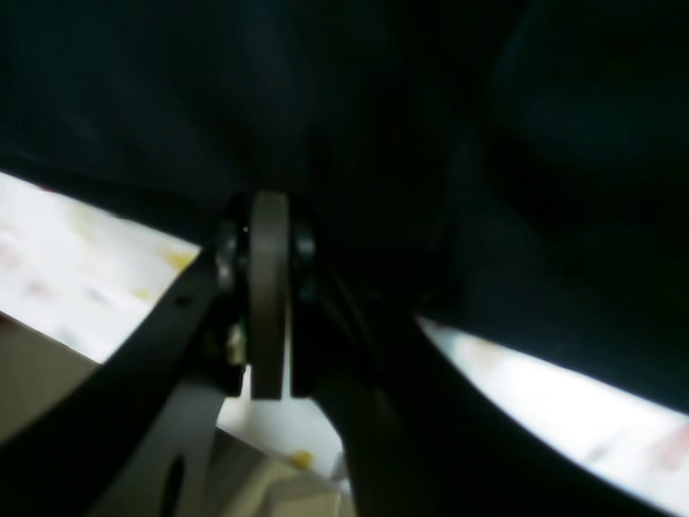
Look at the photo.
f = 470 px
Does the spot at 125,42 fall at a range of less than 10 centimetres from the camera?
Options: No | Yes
No
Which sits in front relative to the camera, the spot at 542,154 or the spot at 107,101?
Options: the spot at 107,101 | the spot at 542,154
the spot at 542,154
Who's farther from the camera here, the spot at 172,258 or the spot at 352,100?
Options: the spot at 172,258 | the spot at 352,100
the spot at 172,258
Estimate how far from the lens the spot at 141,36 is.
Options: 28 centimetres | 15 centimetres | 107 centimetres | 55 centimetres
15 centimetres
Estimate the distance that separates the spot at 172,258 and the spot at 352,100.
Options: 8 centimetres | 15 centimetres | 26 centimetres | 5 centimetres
8 centimetres
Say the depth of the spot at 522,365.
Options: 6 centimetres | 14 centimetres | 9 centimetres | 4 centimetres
14 centimetres
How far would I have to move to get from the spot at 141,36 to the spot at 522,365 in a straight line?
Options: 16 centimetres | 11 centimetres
16 centimetres
